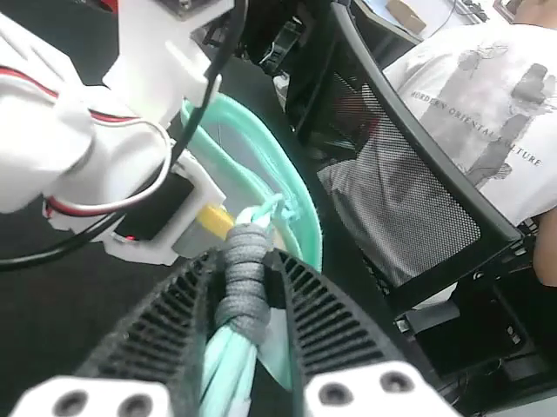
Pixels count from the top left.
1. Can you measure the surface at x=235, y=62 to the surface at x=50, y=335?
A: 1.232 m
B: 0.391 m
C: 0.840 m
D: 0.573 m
D: 0.573 m
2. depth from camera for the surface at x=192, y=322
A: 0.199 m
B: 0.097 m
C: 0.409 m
B: 0.097 m
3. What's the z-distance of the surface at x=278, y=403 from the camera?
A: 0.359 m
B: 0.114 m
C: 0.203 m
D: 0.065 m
A: 0.359 m
